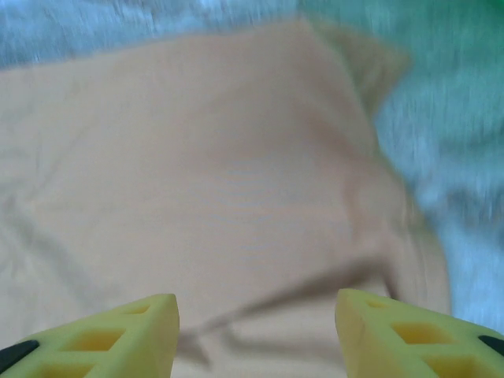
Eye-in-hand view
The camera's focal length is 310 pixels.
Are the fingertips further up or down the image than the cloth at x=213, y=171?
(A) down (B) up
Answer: A
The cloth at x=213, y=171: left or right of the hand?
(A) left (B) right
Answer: A
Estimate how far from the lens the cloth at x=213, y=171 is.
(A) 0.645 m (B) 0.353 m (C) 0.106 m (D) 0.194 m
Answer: D
